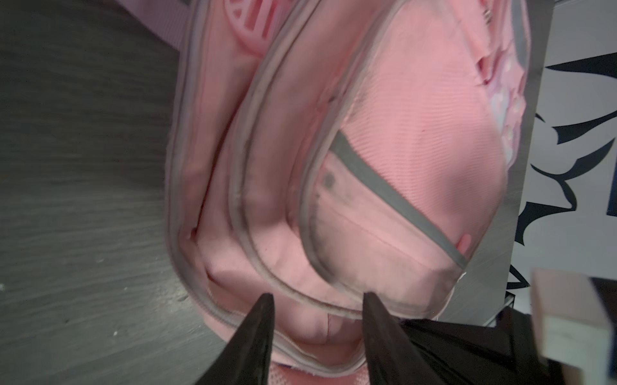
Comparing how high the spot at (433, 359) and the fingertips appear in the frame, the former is lower.
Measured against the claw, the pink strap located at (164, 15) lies left.
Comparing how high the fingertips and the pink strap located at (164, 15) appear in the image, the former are lower.
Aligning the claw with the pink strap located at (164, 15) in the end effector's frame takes 3.4 inches left and 4.5 inches up.
